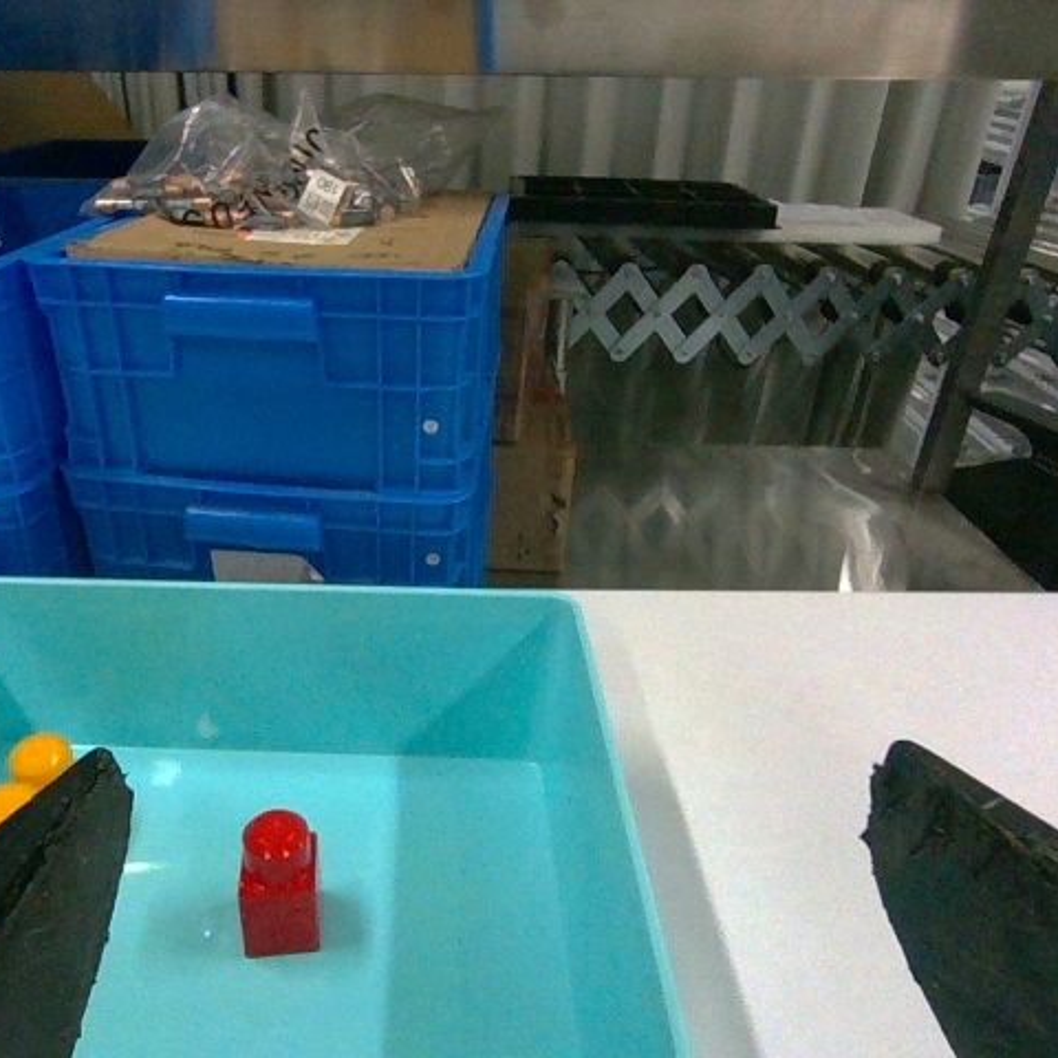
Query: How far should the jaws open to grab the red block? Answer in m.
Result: 0.030 m
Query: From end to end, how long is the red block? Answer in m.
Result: It measures roughly 0.060 m.
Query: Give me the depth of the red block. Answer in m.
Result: Looks like 0.346 m.
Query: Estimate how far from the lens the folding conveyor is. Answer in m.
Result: The camera is 1.473 m from the folding conveyor.
